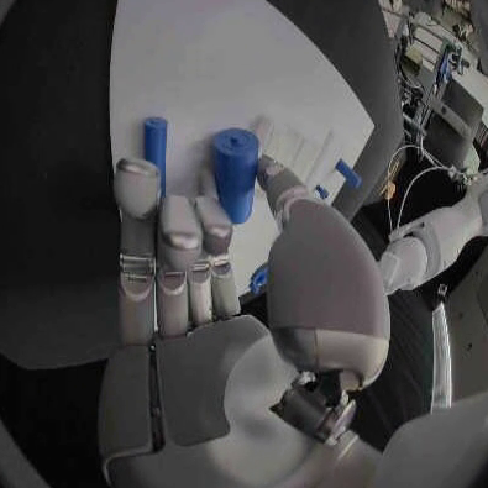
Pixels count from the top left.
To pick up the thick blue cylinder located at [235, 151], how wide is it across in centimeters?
Around 2.9cm, I'd say.
